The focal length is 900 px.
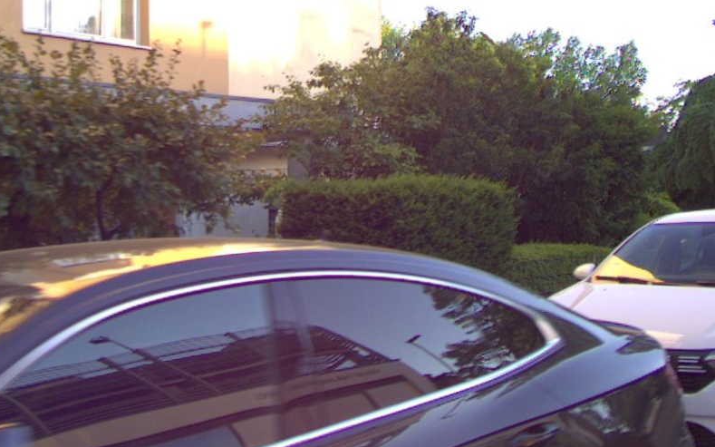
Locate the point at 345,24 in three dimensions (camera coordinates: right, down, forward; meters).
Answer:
(-0.33, -4.34, 20.42)

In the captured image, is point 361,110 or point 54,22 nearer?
point 361,110

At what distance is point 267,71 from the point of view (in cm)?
1862

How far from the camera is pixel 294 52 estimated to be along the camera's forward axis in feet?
62.9

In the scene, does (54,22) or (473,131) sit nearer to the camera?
(473,131)

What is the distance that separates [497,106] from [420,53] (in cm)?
139

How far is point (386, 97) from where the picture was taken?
13.0 m

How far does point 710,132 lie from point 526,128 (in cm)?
2675

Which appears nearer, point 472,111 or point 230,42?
point 472,111

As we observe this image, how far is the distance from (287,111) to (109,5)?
467cm

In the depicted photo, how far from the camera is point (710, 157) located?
37633mm

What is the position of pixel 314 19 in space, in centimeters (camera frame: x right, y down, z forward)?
(-99, -432, 1964)

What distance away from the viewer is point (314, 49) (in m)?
19.6

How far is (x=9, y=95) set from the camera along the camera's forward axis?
6.17 m

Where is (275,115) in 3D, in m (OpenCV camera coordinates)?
(-1.09, -1.34, 11.62)

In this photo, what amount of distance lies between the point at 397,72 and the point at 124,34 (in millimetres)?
5542

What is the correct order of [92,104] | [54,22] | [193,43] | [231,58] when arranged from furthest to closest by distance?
[231,58]
[193,43]
[54,22]
[92,104]

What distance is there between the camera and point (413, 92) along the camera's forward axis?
12911 millimetres

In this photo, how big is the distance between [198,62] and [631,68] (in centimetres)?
7104

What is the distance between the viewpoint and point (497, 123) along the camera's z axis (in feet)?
47.0

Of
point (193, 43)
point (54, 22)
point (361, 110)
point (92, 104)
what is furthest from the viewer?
point (193, 43)

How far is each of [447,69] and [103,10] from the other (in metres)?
6.16

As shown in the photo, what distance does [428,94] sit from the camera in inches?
523
